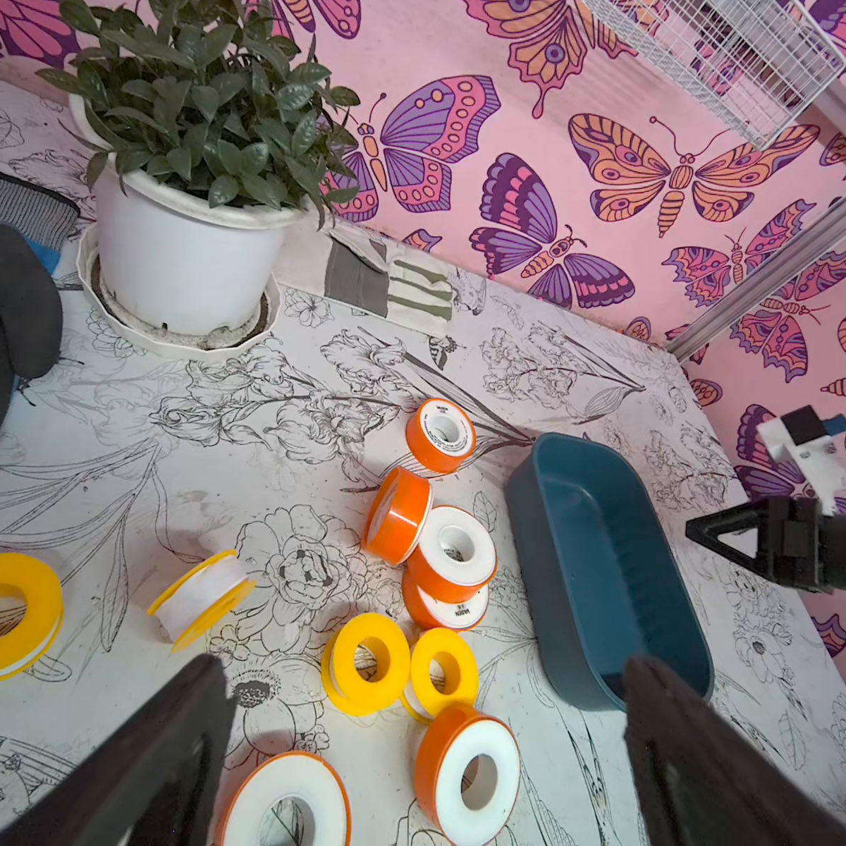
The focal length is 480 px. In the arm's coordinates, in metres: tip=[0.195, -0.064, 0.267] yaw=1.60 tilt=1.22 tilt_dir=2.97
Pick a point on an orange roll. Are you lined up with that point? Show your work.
Orange roll: pixel (293, 789)
Where the gripper would land, going straight down: (209, 787)
Offset right in the image ≈ 0.043 m
Offset up in the image ≈ -0.001 m
Image right, in the arm's axes = (cos(yaw), sin(yaw)) = (cos(1.60), sin(1.60)) = (-0.029, 1.000)
Image up, in the arm's axes = (-sin(yaw), cos(yaw)) = (-1.000, -0.029)
Move = offset right × image right + offset up × image up = 0.043 × (-0.029, 1.000) + (-0.001) × (-1.000, -0.029) = (0.000, 0.043) m
Goal = tip + move = (0.195, -0.064) + (0.000, 0.043) = (0.195, -0.021) m
Length of the move = √(0.000² + 0.043²) = 0.043 m
Lined up (within 0.02 m)? 0.043 ≥ 0.02, so no
